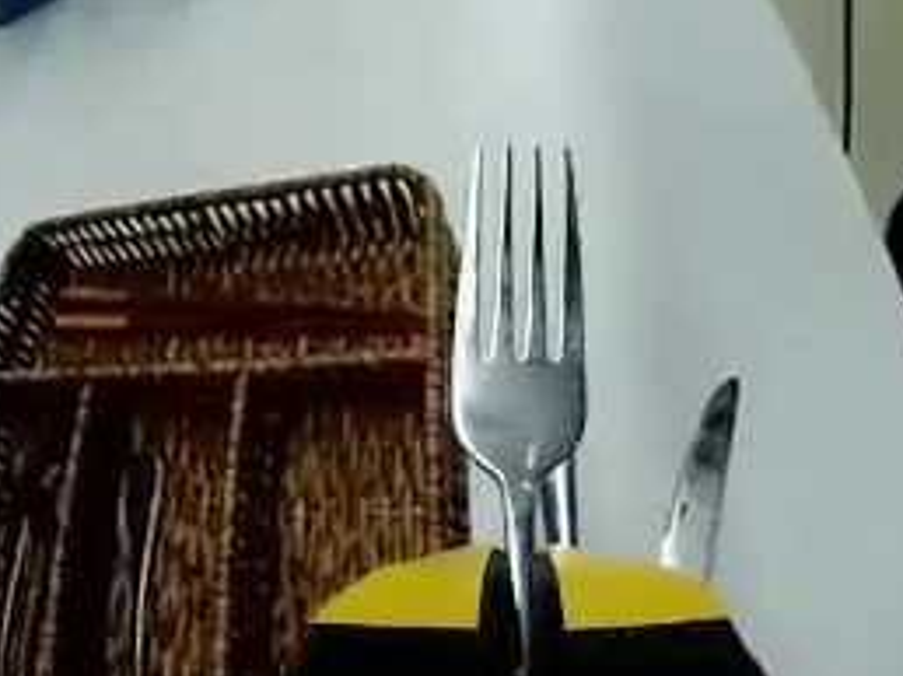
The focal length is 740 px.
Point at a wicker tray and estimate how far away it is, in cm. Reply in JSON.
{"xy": [274, 425], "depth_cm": 31.3}
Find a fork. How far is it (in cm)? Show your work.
Position in the image: (516, 390)
Endpoints: (453, 395), (582, 395)
Size in the image = 582 − 453 = 129 px
Actual size ≈ 2.5 cm
Depth = focal length × actual size ÷ size in the image = 740 × 2.5 ÷ 129 = 14.3 cm
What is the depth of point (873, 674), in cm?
22.4
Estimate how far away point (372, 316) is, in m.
0.353
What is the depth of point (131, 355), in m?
0.357
